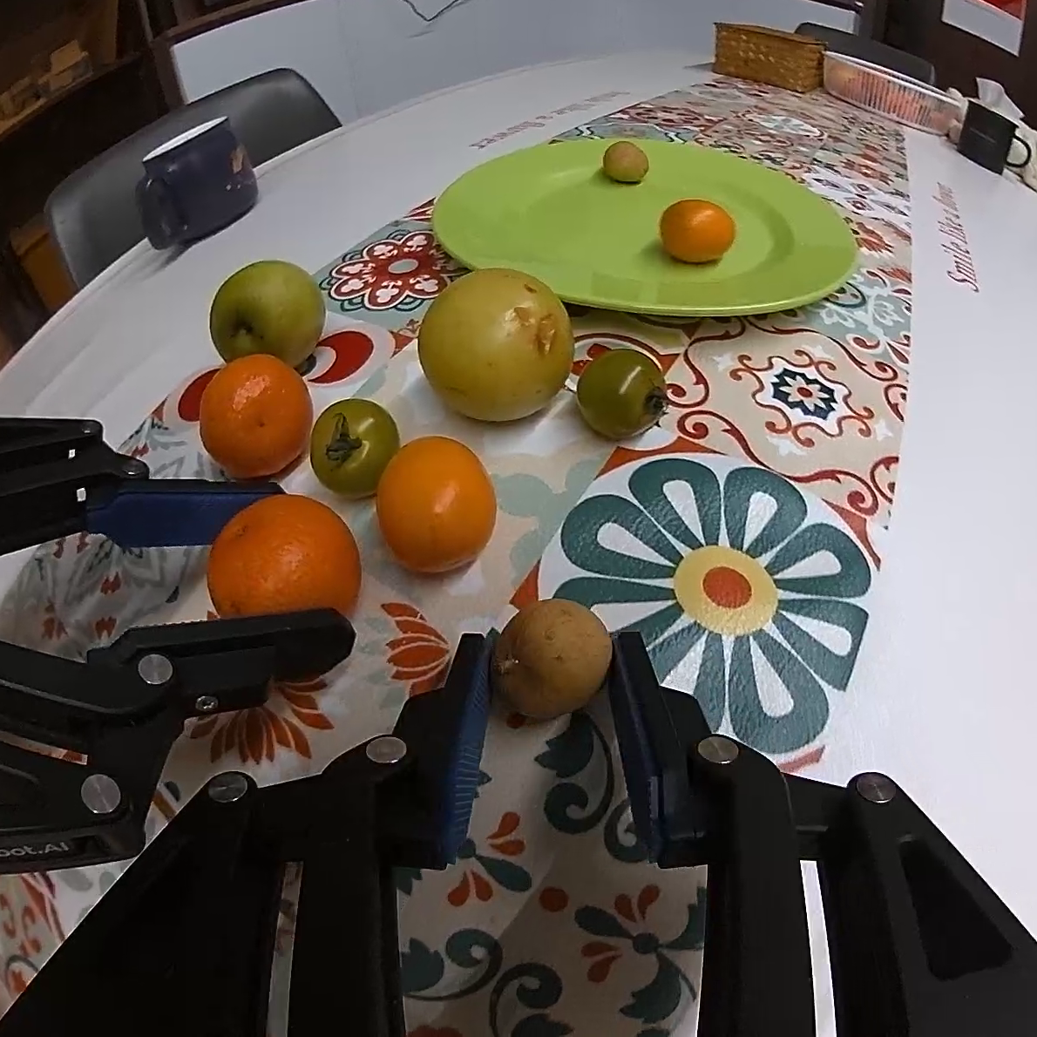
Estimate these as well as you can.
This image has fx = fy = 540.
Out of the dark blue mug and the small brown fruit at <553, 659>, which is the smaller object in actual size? the small brown fruit
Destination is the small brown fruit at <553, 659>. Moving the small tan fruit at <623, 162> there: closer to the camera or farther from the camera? closer
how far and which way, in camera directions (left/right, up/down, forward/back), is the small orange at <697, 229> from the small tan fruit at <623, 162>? 2.1 cm right, 8.0 cm down, 6.0 cm back
